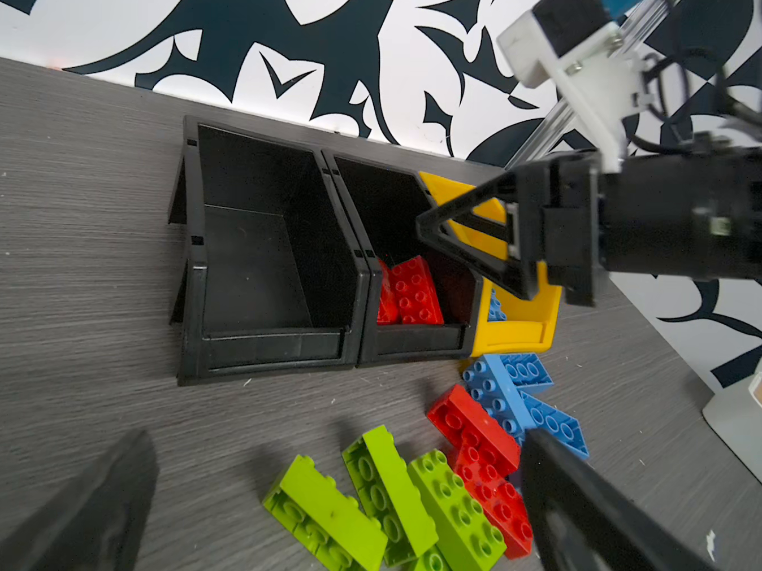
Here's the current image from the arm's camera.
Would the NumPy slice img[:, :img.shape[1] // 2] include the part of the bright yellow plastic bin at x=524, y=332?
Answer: no
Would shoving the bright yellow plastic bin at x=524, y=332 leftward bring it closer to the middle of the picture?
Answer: yes
